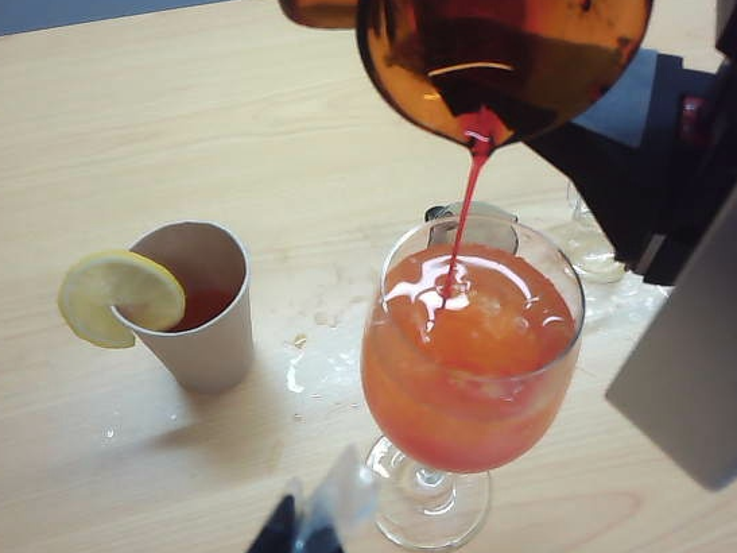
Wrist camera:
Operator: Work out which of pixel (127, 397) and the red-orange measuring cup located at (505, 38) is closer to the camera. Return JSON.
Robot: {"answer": "red-orange measuring cup located at (505, 38)"}
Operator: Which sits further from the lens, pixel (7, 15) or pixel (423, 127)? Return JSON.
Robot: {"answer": "pixel (7, 15)"}
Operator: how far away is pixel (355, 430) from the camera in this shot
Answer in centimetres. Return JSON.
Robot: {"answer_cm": 37.5}
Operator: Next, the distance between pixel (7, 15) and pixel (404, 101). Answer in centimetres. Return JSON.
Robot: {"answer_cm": 62.4}
